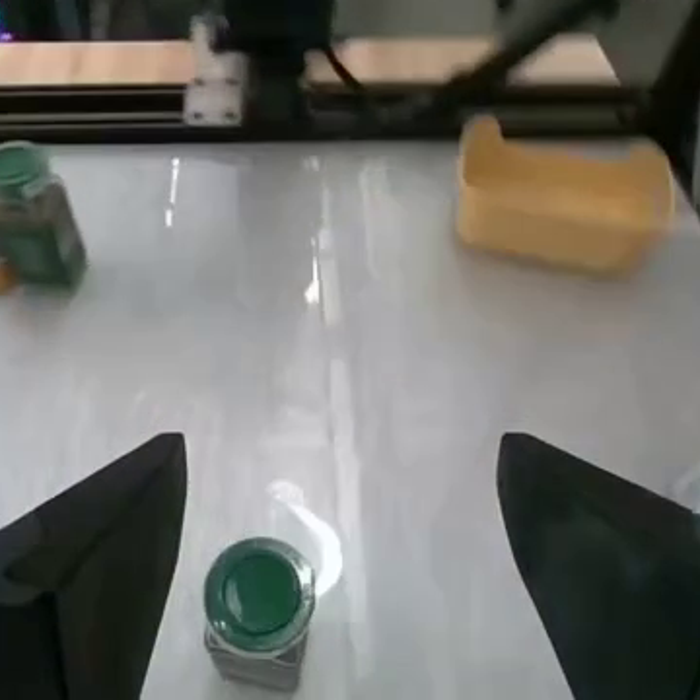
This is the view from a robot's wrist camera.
1. teleop check: sideways distance from claw to the jar at column 257, row 607? Roughly is fine. Use a full sentence.
In the left-right direction, the jar at column 257, row 607 is displaced from the claw by 1 in to the left.
2. How much further along its pointing direction must the tool tip go to reach the level of the jar at column 257, row 607? Roughly is fine. Use a full sentence.
In the gripper's forward direction, the gap from the tips to the jar at column 257, row 607 measures 4 in.
3. From the hand camera, give the jar at column 257, row 607's vertical offset from the gripper centerline. Roughly is fine. Use a full sentence.
The TCP, moving up or down in the tool frame to center on the jar at column 257, row 607, needs to go 5 in down.
